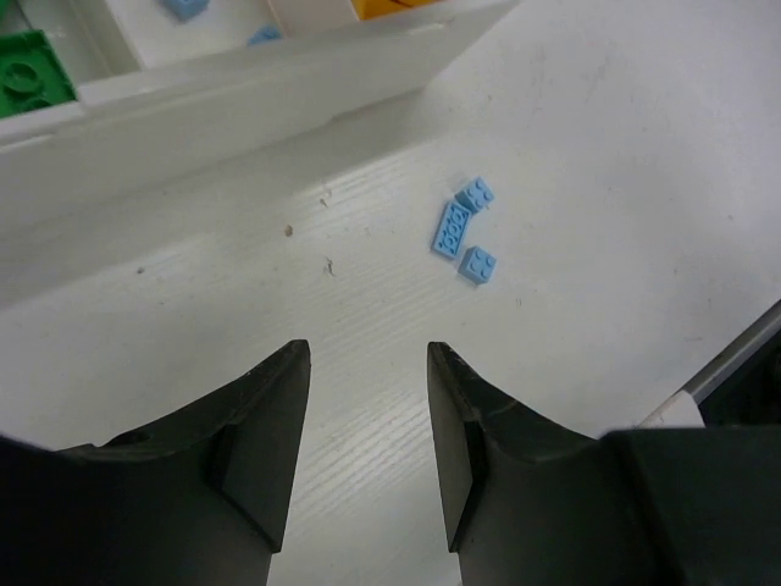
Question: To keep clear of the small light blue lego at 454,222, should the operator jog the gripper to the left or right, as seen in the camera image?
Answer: left

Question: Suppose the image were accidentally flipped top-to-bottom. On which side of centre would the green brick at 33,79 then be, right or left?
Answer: left

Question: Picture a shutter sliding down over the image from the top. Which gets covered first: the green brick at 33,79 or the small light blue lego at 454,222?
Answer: the green brick

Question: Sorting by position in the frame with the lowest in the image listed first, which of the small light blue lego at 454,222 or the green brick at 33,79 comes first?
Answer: the small light blue lego

